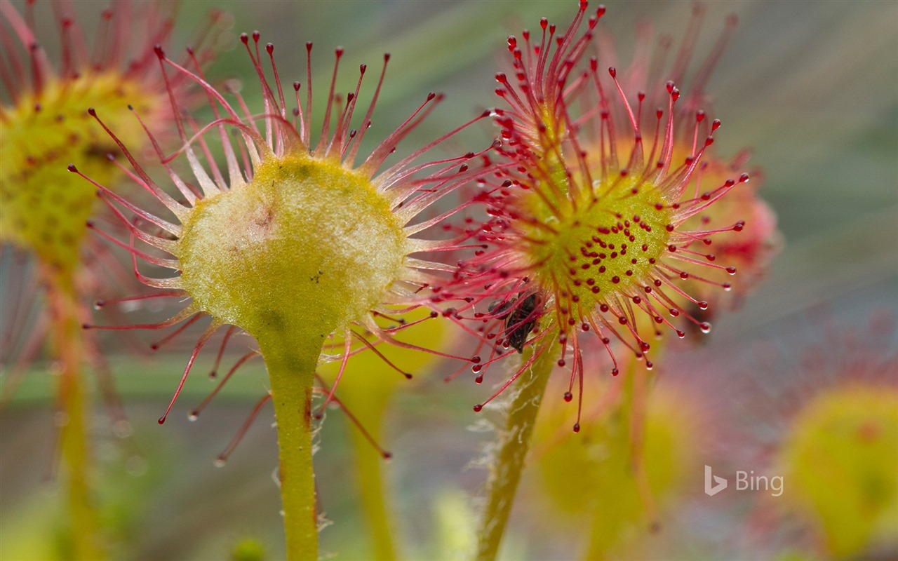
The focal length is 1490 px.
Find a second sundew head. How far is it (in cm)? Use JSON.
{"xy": [297, 215], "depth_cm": 5.2}
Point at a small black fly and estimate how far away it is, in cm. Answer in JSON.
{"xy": [517, 319], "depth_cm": 5.4}
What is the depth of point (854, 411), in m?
0.078
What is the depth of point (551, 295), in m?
0.055
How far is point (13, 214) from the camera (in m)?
0.064
